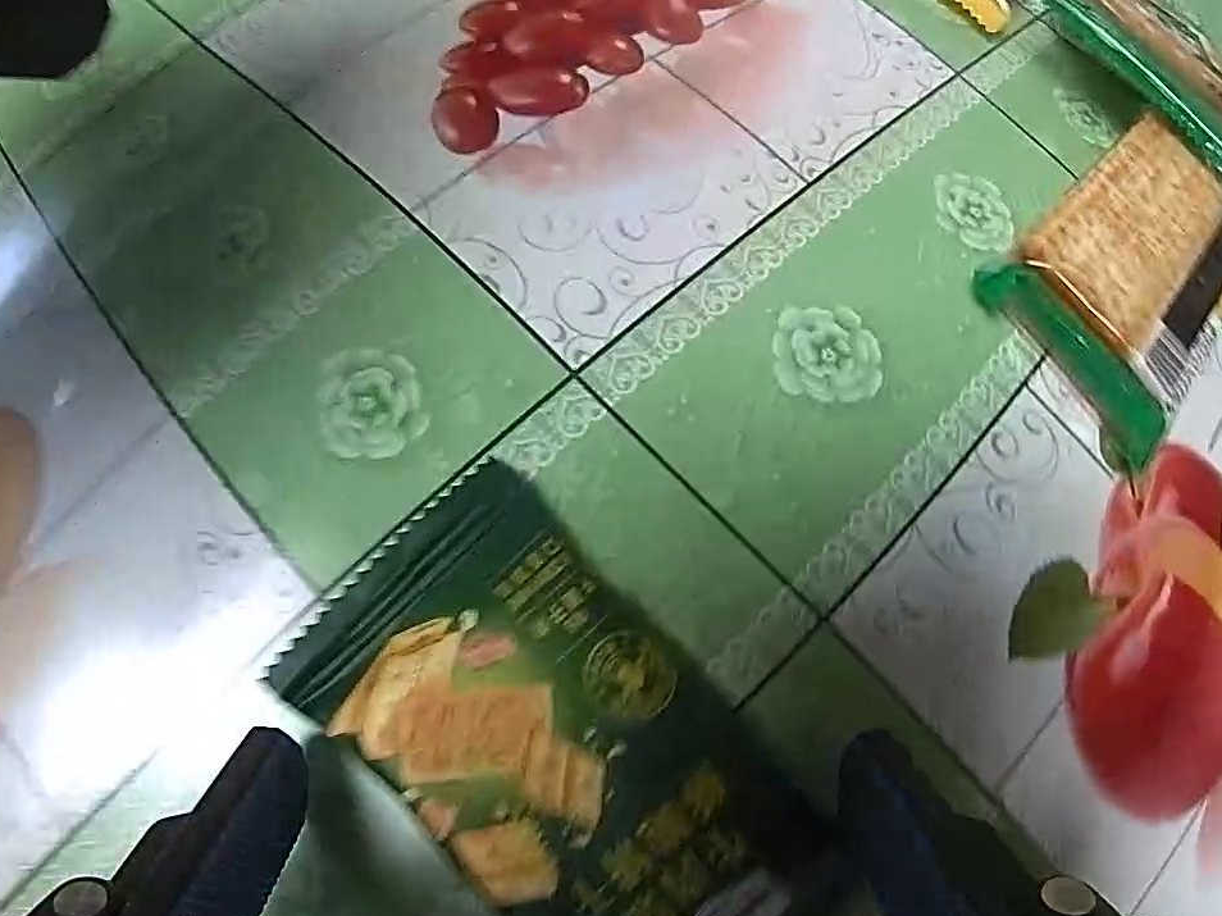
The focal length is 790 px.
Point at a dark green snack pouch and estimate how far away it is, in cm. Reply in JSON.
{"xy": [548, 737], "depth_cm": 12.1}
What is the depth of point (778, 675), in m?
0.124
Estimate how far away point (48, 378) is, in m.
0.136
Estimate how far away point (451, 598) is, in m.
0.126
